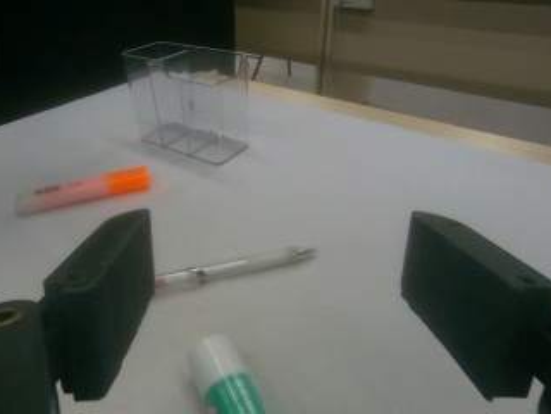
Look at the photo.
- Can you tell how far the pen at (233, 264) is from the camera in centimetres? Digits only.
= 27.0
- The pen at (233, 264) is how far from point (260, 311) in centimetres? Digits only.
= 4.3
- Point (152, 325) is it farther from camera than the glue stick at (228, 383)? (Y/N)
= Y.
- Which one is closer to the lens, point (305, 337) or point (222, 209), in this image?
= point (305, 337)
